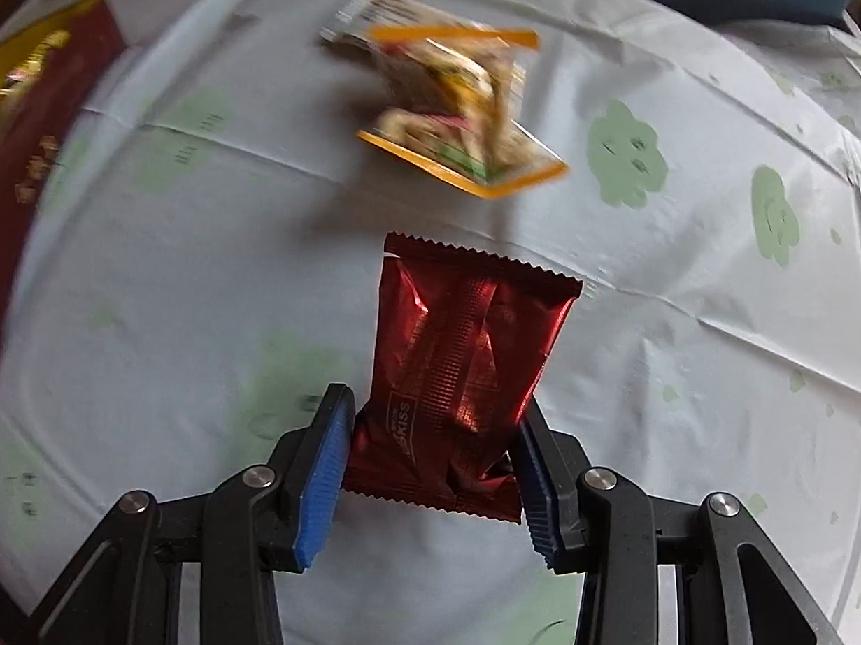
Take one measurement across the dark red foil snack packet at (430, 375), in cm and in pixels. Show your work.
True size ≈ 4.0 cm
Endpoints: (374, 363), (532, 397)
Apparent size = √((532 − 374)² + (397 − 363)²) = 162 px
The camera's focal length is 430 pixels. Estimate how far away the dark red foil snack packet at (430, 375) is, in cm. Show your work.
Distance from the camera = focal length × true size / apparent size = 430 × 4.0 / 162 = 10.6 cm
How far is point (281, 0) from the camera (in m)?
0.223
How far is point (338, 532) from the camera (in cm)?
12.4
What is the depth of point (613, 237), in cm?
17.1
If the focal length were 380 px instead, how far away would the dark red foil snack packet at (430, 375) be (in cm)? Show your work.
Distance from the camera = focal length × true size / apparent size = 380 × 4.0 / 162 = 9.4 cm
